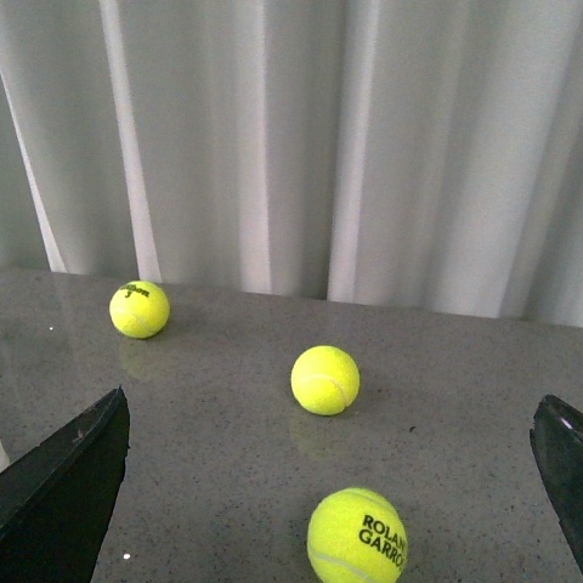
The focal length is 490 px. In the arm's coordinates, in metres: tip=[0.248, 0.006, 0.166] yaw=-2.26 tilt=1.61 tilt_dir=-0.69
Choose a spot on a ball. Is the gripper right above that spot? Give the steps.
Ball: at (357, 539)
Where the gripper would land: below the picture
Error right in the picture ≈ 0.036 m
Error up in the picture ≈ 0.125 m
Picture right, in the arm's axes = (cos(yaw), sin(yaw)) = (cos(-2.26), sin(-2.26)) = (-0.636, -0.772)
Picture up, in the arm's axes = (-sin(yaw), cos(yaw)) = (0.772, -0.636)
Move = error right × picture right + error up × picture up = 0.036 × (-0.636, -0.772) + 0.125 × (0.772, -0.636) = (0.074, -0.107) m
Goal = tip + move = (0.248, 0.006) + (0.074, -0.107) = (0.322, -0.101) m
Distance to move = √(0.074² + (-0.107)²) = 0.130 m
Lined up (within 0.02 m)? 0.130 ≥ 0.02, so no
